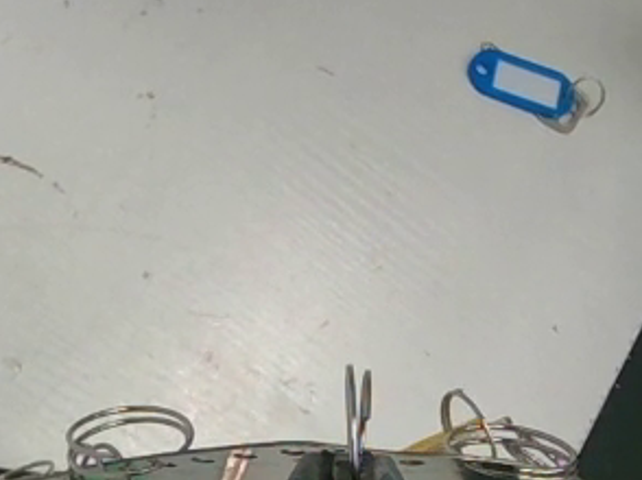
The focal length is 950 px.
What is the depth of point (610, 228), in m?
0.41
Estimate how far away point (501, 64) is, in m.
0.41
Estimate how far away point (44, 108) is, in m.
0.34
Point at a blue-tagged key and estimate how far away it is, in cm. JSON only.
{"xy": [518, 81], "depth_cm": 40.9}
